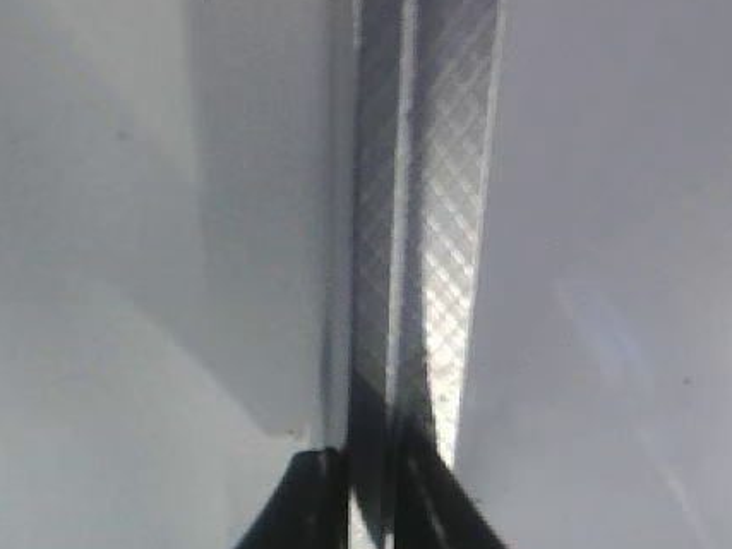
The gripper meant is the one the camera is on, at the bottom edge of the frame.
Lining up the fingers on the grey frame strip at pixel [448, 165] means moving them one centimetre to the right and five centimetres up.
The camera sees the grey frame strip at pixel [448, 165] at a depth of eleven centimetres.
